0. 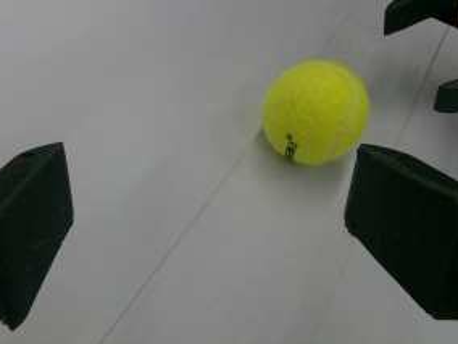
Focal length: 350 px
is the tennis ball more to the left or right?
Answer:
Right.
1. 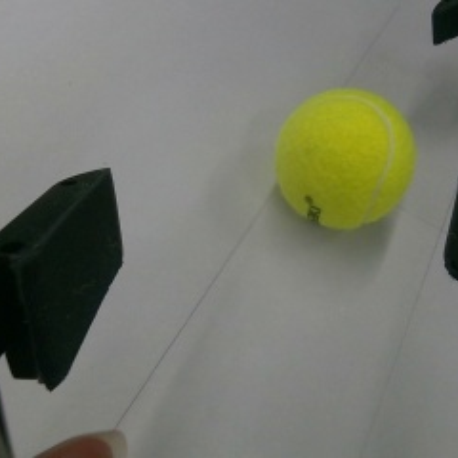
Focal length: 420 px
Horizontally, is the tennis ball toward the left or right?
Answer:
Right.
